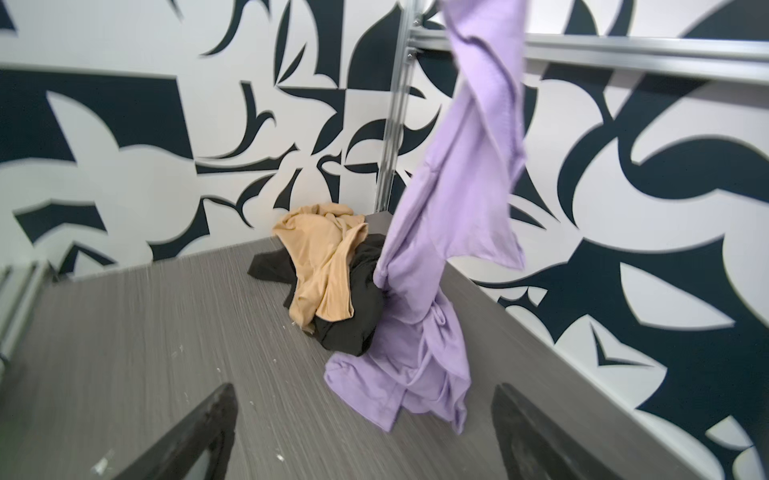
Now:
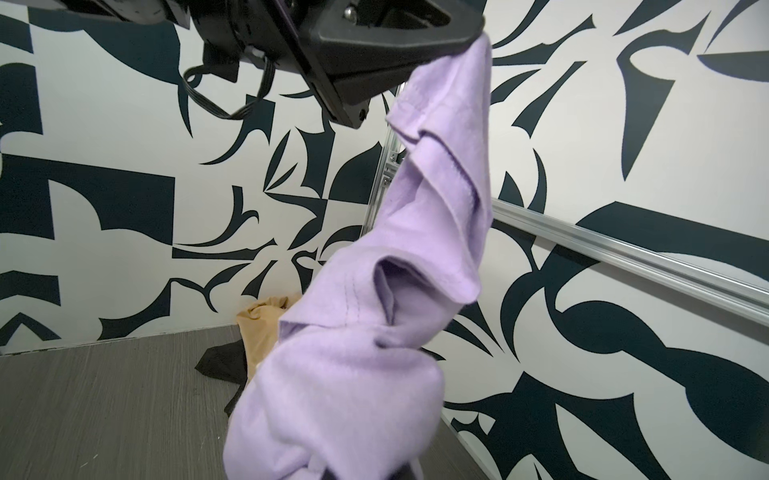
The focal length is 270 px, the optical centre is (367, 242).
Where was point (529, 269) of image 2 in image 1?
[599, 121]
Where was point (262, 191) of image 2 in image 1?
[274, 85]
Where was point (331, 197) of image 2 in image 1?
[349, 85]
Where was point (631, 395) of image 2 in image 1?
[721, 237]
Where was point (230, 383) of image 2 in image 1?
[282, 283]
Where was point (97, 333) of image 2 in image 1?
[149, 256]
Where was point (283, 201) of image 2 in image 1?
[298, 96]
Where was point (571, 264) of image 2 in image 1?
[659, 98]
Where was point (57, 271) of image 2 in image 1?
[93, 197]
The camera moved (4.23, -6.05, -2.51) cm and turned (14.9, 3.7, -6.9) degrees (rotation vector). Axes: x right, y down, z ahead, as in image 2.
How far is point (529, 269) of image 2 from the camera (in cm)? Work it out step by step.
Same point in image 1: (599, 121)
Lens distortion: small, but non-square pixels can throw off triangulation
Estimated depth: about 45.9 cm
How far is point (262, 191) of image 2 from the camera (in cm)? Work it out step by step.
Same point in image 1: (274, 85)
Lens distortion: small, but non-square pixels can throw off triangulation
Estimated depth: about 61.6 cm
